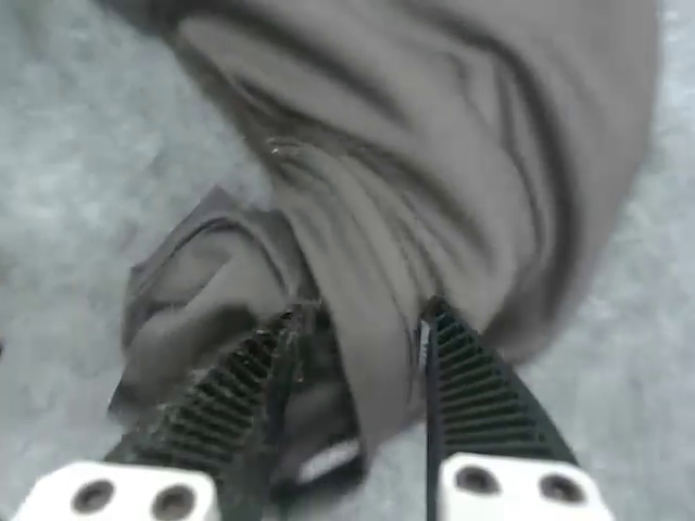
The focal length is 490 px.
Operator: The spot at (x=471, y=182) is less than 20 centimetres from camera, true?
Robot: Yep.
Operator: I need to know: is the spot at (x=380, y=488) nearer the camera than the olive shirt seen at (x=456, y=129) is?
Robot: Nope.
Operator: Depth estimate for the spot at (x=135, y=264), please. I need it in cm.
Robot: 16.3 centimetres.
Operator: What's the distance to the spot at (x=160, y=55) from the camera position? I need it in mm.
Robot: 150 millimetres.
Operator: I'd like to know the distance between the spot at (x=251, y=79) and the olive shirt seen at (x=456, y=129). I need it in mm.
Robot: 62 millimetres.
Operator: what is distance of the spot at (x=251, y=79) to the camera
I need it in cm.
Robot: 14.5 centimetres.
